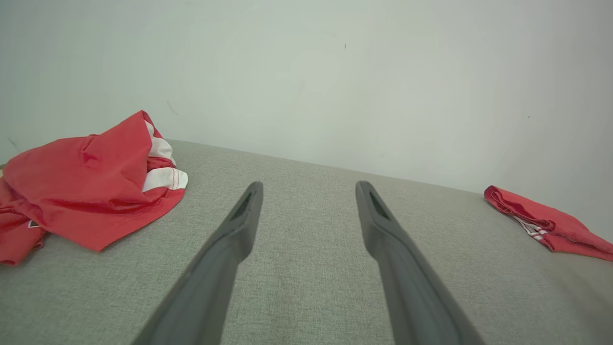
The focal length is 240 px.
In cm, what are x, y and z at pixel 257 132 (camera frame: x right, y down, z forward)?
(-11.6, -8.3, 59.8)

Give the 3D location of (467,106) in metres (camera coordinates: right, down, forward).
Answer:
(0.423, -0.151, 0.593)

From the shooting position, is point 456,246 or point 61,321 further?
point 456,246

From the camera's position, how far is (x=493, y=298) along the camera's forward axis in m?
0.237

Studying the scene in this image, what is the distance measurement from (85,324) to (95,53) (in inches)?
23.57

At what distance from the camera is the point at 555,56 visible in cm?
54.8

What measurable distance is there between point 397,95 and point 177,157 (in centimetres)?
50.4

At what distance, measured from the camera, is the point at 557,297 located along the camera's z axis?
255 mm

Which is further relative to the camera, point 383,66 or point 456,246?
point 383,66

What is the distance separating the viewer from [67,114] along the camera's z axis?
0.560 m

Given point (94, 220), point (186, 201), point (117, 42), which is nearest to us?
point (94, 220)

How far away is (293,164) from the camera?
436 millimetres

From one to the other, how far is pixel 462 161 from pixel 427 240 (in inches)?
18.69

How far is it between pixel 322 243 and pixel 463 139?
22.85 inches

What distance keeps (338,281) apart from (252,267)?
8.3cm

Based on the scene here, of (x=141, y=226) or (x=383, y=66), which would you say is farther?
(x=383, y=66)

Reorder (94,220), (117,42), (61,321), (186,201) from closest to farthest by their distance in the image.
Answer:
(61,321), (94,220), (186,201), (117,42)

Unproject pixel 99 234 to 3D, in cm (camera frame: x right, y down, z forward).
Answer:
(-18.0, 6.2, 20.2)

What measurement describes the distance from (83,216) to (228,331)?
166 mm

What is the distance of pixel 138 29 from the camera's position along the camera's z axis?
49.8 centimetres

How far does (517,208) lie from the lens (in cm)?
42.0

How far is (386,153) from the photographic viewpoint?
2.091 ft

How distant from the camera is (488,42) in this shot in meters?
0.535
